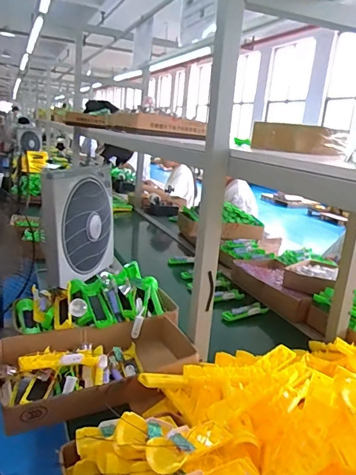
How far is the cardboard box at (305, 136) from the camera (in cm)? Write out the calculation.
Edge pixels: (252, 134), (347, 144)
Actual span ≈ 26.3 cm
Apparent span = √((347 - 252)² + (144 - 134)²) = 96 px
Focal length ≈ 400 px
Distance = focal length × actual span / apparent span = 400 × 26.3 / 96 = 109.6 cm
